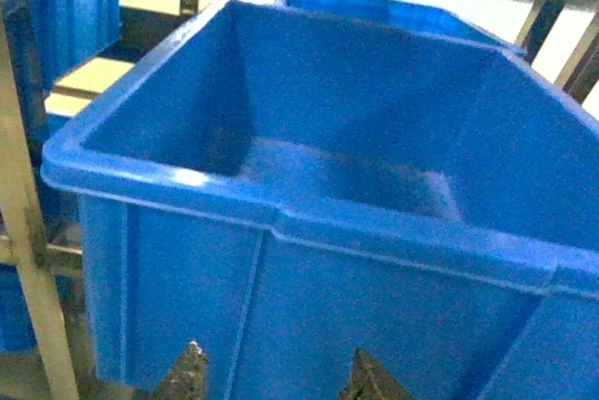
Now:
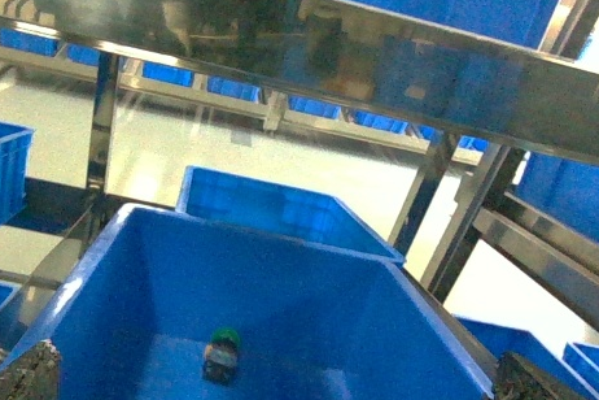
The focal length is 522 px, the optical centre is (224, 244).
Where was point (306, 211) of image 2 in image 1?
[414, 25]
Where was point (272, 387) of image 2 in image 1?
[371, 183]
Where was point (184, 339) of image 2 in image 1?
[283, 142]
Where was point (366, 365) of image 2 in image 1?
[471, 159]
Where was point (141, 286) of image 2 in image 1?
[239, 86]
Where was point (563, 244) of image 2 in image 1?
out of view
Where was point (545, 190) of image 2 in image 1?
out of view
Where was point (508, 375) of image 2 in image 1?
on the gripper
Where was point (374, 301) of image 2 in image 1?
[485, 93]
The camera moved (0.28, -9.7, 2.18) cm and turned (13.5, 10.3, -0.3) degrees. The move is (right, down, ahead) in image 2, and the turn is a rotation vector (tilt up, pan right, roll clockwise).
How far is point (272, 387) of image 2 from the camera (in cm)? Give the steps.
In image 1: (371, 183)
Lens distortion: small
With the camera's turn undone = (371, 183) rotated by (-13.5, -10.3, 0.3) degrees = (273, 307)
Disparity in y = 307 - 387 = -80 px
Pixels from centre = 307 - 244 = 63 px
Depth = (focal length * move down - pixels from centre * move ahead) / disparity = (522 * (-9.7) - 63 * 2.18) / (-80) = (-5063.4 - 137.34) / (-80) = -5200.74 / (-80) = 65.0 cm
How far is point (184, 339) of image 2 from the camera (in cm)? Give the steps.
In image 1: (283, 142)
Lens distortion: small
With the camera's turn undone = (283, 142) rotated by (-13.5, -10.3, 0.3) degrees = (188, 267)
Disparity in y = 267 - 339 = -72 px
Pixels from centre = 267 - 244 = 23 px
Depth = (focal length * move down - pixels from centre * move ahead) / disparity = (522 * (-9.7) - 23 * 2.18) / (-72) = (-5063.4 - 50.14) / (-72) = -5113.54 / (-72) = 71.0 cm
